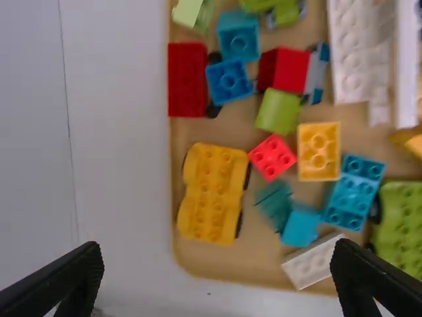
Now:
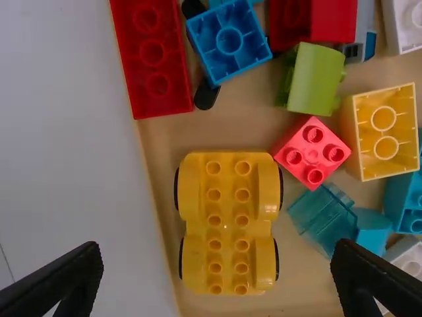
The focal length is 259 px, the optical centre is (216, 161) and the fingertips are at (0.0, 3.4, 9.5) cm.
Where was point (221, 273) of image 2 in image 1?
[202, 225]
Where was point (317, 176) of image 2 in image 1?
[272, 171]
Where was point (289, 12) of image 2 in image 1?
[268, 69]
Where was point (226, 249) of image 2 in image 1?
[208, 209]
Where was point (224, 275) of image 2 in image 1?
[204, 226]
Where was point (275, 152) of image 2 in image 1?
[248, 152]
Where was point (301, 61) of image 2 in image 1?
[267, 98]
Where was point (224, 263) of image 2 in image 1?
[205, 218]
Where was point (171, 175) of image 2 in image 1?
[184, 156]
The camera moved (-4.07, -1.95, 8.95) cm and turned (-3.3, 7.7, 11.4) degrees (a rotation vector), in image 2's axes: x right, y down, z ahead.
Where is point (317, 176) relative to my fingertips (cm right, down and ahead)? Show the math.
Same point in image 1: (272, 171)
Lens distortion: small
Without the rotation = (272, 171) rotated by (3.3, -7.7, -11.4) degrees = (236, 148)
Shift in x = 236 - 317 = -81 px
Pixels from centre = 236 - 216 = 20 px
Depth = (focal length * move right - pixels from centre * move ahead) / shift = (259 * (-4.07) - 20 * 8.95) / (-81) = (-1054.13 - 179) / (-81) = -1233.13 / (-81) = 15.2 cm
Right of the camera = (x - centre x) * depth / focal length = (317 - 216) * 15.2 / 259 = 5.9 cm
Down from the camera = (y - centre y) * depth / focal length = (176 - 161) * 15.2 / 259 = 0.9 cm
From the fingertips = (right, down, depth) - fingertips = (5.9, 0.9, 15.2) - (0.0, 3.4, 9.5) = (5.9, -2.5, 5.7) cm
Is that point where the fingertips would close? no
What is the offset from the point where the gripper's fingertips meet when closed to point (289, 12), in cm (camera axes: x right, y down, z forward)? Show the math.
Same point in image 1: (268, 69)
Lens distortion: small
Without the rotation = (268, 69) rotated by (3.3, -7.7, -11.4) degrees = (213, 48)
Shift in x = 213 - 289 = -76 px
Pixels from centre = 213 - 216 = -3 px
Depth = (focal length * move right - pixels from centre * move ahead) / shift = (259 * (-4.07) - (-3) * 8.95) / (-76) = (-1054.13 - (-26.85)) / (-76) = -1027.28 / (-76) = 13.5 cm
Right of the camera = (x - centre x) * depth / focal length = (289 - 216) * 13.5 / 259 = 3.8 cm
Down from the camera = (y - centre y) * depth / focal length = (12 - 161) * 13.5 / 259 = -7.8 cm
From the fingertips = (right, down, depth) - fingertips = (3.8, -7.8, 13.5) - (0.0, 3.4, 9.5) = (3.8, -11.2, 4.0) cm
Is that point where the fingertips would close? no
